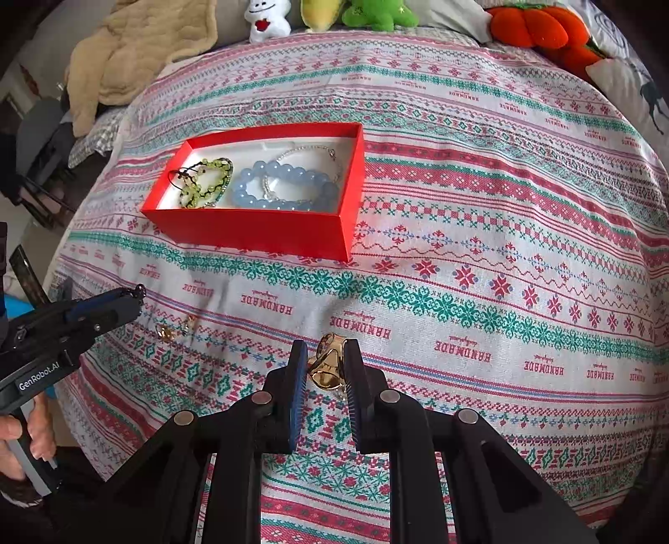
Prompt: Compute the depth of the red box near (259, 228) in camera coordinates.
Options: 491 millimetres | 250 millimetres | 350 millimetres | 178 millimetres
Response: 178 millimetres

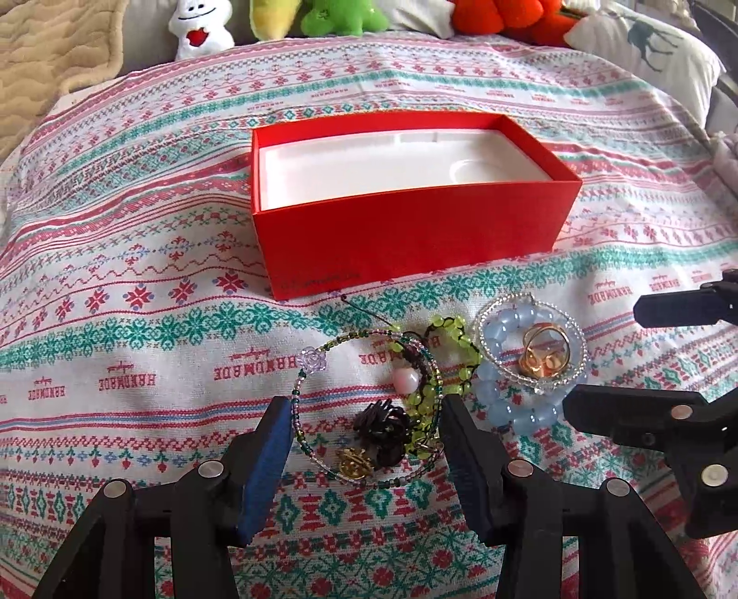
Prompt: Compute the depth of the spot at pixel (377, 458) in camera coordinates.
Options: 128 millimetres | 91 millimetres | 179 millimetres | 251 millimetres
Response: 128 millimetres

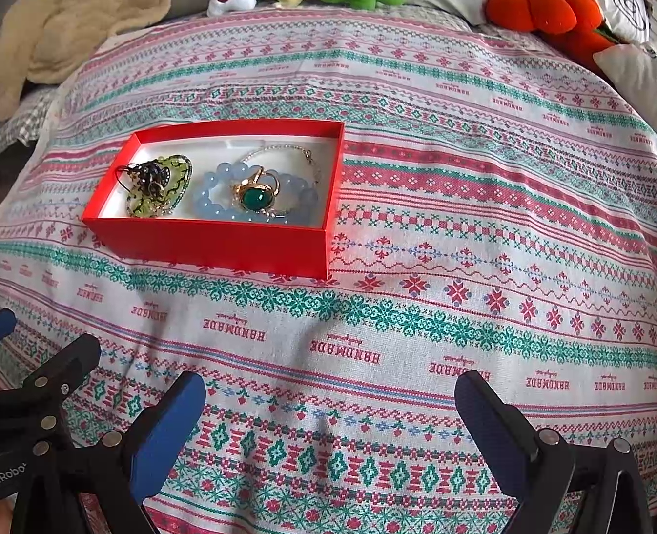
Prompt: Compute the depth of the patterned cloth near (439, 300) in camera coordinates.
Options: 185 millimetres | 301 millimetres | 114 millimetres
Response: 185 millimetres

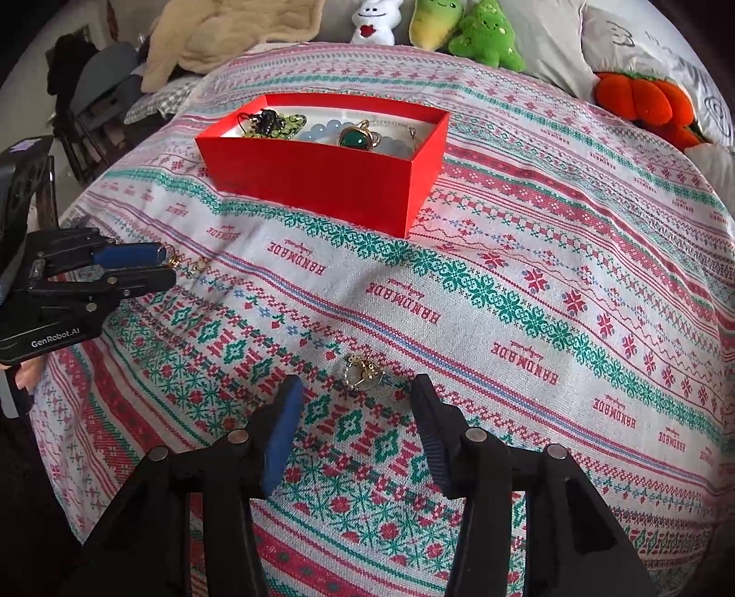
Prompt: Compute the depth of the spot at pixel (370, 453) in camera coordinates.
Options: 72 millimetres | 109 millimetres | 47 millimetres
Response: 109 millimetres

